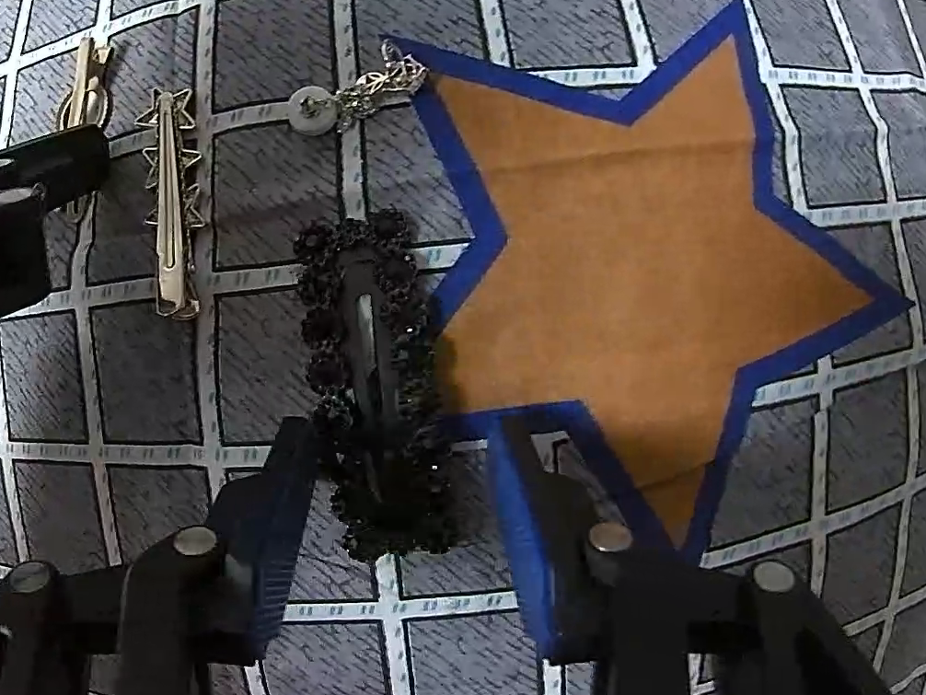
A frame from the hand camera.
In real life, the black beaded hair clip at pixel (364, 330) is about 7.6 centimeters long.
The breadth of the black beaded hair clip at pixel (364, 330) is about 2.6 centimeters.
